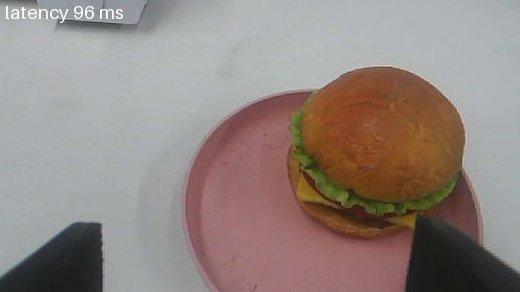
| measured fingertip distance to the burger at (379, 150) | 222 mm |
